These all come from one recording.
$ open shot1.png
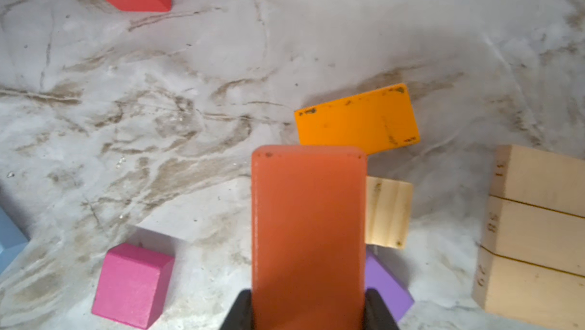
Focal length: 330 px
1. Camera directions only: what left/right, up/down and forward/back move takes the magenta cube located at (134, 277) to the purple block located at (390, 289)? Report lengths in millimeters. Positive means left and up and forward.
[-125, -2, -7]
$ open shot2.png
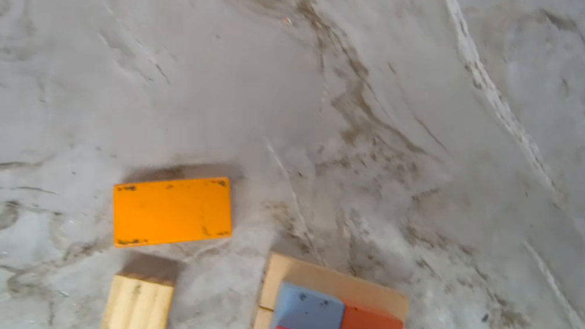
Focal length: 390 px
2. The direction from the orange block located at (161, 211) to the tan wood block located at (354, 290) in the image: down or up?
down
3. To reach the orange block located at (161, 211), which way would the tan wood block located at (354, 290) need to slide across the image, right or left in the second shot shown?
left
